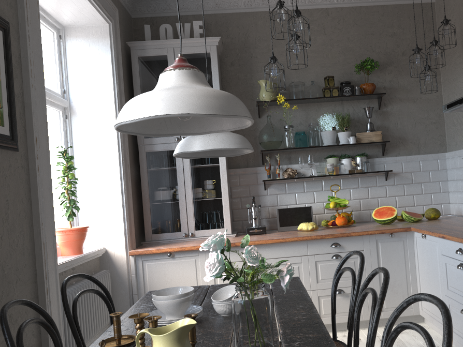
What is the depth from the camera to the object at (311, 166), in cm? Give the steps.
Edge pixels: (310, 154), (312, 176)
Actual span across the line of sight ≈ 22.3 cm
Span in the image = sqrt((312 - 310)^2 + (176 - 154)^2) = 22 px
Focal length ≈ 460 px
Distance = focal length * actual span / span in the image = 460 * 22.3 / 22 = 466.3 cm
